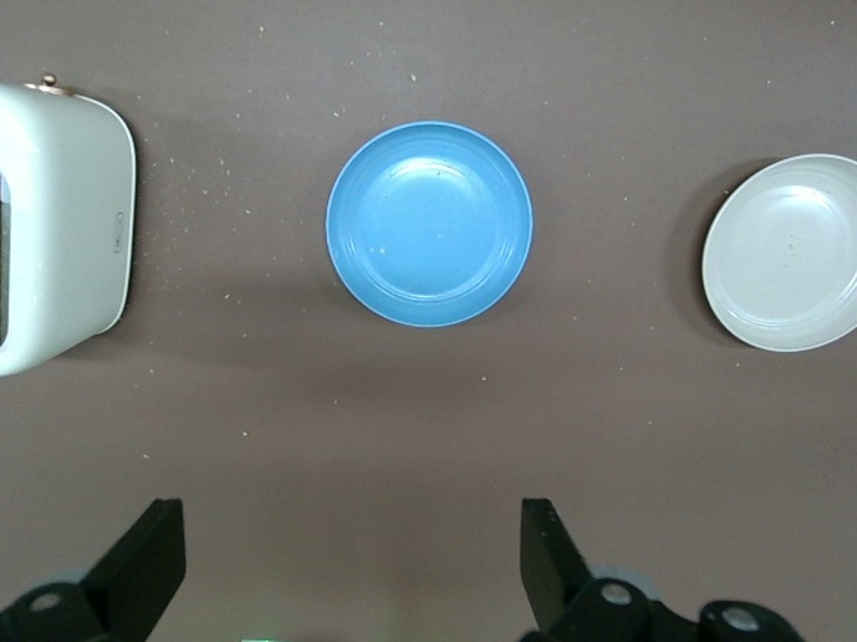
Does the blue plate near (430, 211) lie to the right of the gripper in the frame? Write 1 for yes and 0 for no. 1
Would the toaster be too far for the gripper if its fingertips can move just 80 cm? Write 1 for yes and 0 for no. 0
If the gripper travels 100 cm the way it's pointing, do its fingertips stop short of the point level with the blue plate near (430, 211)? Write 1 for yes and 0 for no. 0
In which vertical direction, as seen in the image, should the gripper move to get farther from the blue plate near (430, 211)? Down.
